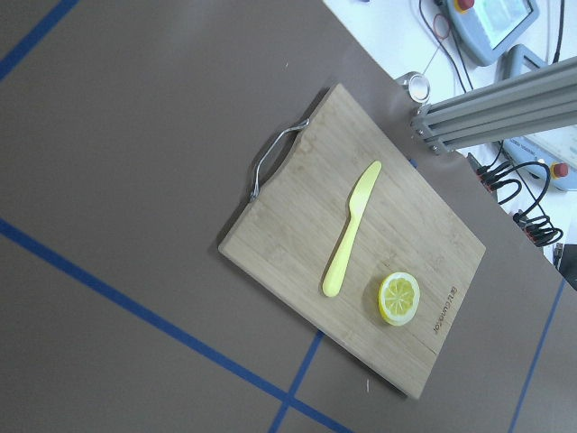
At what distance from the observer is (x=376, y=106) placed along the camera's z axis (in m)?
0.567

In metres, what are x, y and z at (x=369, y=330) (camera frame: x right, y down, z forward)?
(0.093, 0.130, 0.488)

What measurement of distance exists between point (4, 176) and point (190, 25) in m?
0.242

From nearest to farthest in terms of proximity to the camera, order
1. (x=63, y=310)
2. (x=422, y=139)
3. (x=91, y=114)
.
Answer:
1. (x=63, y=310)
2. (x=91, y=114)
3. (x=422, y=139)

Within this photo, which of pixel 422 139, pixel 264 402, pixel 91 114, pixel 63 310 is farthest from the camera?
pixel 422 139

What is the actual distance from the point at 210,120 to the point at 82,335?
24.6 centimetres

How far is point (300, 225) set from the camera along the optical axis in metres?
0.470

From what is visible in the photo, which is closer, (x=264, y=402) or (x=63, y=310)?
(x=63, y=310)

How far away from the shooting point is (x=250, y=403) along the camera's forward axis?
42.9cm

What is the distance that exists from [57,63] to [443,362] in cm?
55.4

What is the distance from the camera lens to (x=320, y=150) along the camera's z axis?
1.634ft

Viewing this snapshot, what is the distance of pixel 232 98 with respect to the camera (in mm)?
470

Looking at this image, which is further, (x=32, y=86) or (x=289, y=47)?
(x=289, y=47)

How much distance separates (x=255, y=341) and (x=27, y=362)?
0.674ft

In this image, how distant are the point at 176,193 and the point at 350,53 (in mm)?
306

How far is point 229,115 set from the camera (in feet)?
1.526

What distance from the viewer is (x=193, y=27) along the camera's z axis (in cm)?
45.9

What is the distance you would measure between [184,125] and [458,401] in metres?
0.486

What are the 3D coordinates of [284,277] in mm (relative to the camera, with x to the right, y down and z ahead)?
(-5, 63, 452)

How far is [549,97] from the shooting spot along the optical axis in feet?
1.406

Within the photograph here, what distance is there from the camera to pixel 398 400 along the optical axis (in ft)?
1.670

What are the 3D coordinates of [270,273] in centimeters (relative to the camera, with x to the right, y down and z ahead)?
(-1.9, 5.8, 44.6)

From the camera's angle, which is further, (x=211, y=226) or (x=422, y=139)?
(x=422, y=139)
